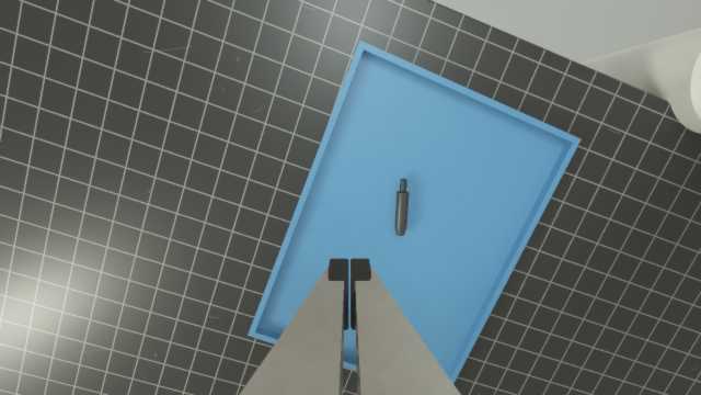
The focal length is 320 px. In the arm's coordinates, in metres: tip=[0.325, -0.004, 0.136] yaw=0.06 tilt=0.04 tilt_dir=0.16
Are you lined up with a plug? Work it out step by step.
Plug: pixel (401, 209)
Where the gripper would land: (343, 199)
Offset right in the image ≈ 0.048 m
Offset up in the image ≈ -0.006 m
Image right, in the arm's axes = (cos(yaw), sin(yaw)) = (cos(0.06), sin(0.06)) = (0.998, 0.060)
Image up, in the arm's axes = (-sin(yaw), cos(yaw)) = (-0.060, 0.998)
Move = offset right × image right + offset up × image up = 0.048 × (0.998, 0.060) + (-0.006) × (-0.060, 0.998) = (0.048, -0.003) m
Target = tip + move = (0.325, -0.004) + (0.048, -0.003) = (0.373, -0.007) m
Length of the move = √(0.048² + (-0.003)²) = 0.048 m
Lined up (within 0.02 m)? 0.048 ≥ 0.02, so no
